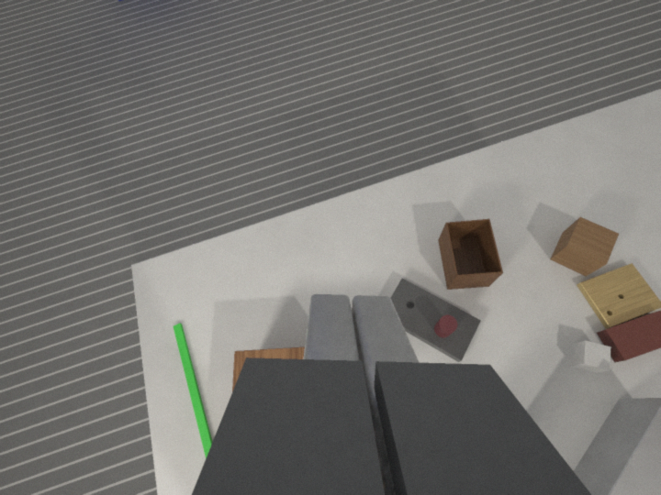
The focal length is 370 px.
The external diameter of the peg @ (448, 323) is 1.9 centimetres.
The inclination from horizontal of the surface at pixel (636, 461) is 1 degree.
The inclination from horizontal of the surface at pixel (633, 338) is 0 degrees.
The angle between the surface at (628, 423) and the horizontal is 90 degrees.
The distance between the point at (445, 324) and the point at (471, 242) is 13.5 centimetres.
